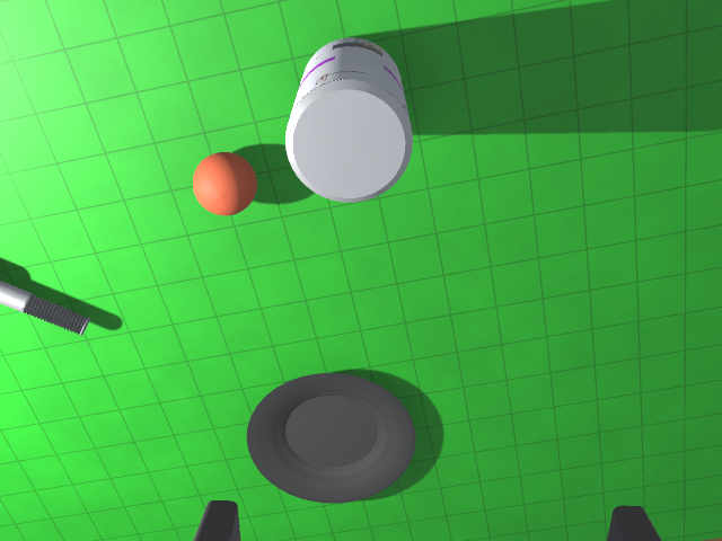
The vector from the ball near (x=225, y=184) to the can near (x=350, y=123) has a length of 5.2 inches.
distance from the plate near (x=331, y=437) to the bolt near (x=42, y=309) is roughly 10.0 inches
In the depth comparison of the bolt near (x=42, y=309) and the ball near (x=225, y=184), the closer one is the ball.
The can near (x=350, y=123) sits 14.2 inches from the camera.
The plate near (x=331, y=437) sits 24.0 inches from the camera.
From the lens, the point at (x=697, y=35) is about 18.1 inches away.
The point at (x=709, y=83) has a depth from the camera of 18.6 inches.
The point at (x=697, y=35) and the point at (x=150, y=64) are 13.9 inches apart.
